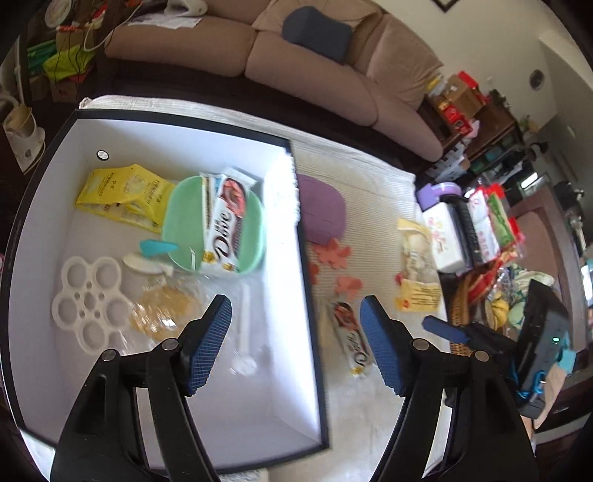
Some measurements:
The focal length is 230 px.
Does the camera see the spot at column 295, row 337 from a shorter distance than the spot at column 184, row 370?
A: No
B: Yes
A: No
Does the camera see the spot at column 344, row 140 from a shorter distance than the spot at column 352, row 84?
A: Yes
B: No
B: No
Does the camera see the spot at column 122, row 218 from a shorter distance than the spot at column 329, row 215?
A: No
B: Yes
B: Yes
